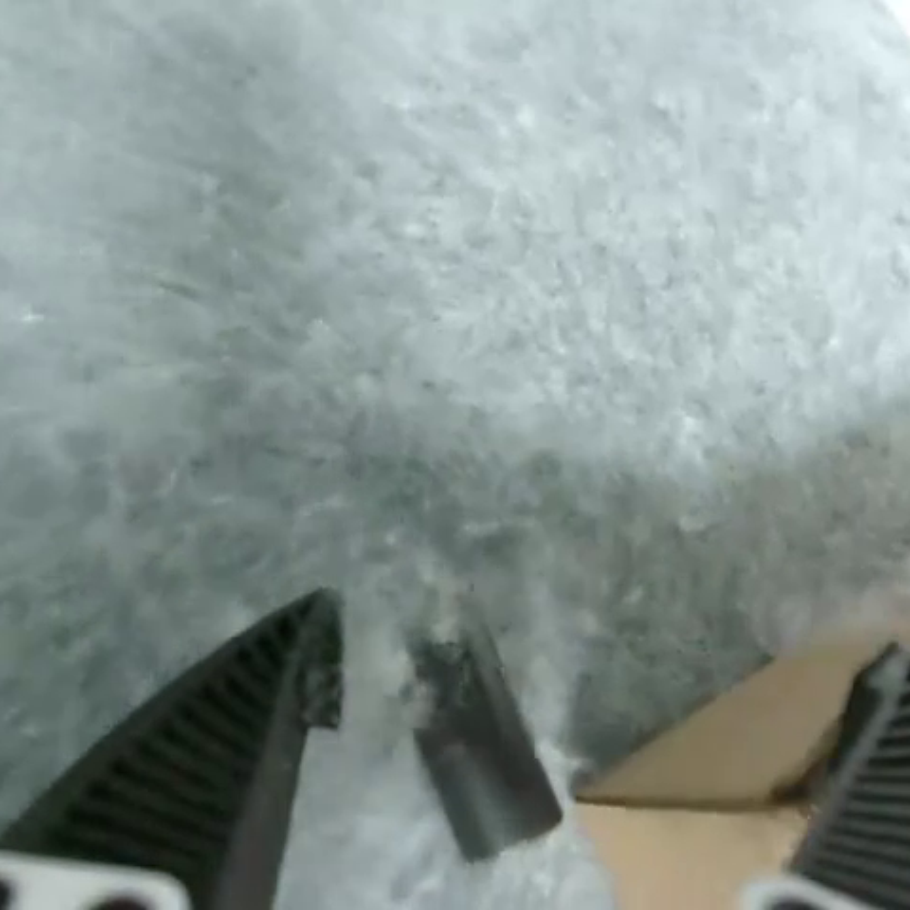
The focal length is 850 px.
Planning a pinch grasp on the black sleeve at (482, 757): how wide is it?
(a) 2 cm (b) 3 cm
a
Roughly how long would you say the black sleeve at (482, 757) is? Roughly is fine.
4 cm
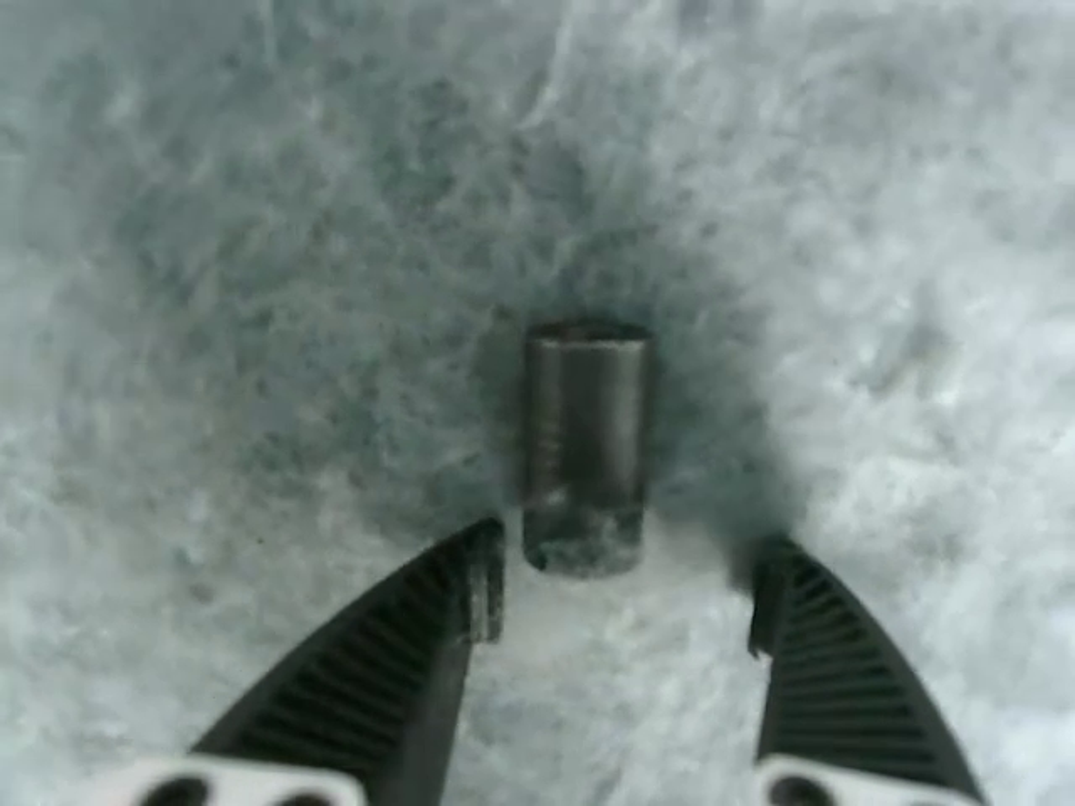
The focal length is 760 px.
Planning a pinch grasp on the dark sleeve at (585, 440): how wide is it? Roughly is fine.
2 cm
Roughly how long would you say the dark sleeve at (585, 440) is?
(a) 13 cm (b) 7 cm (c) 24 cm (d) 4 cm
d
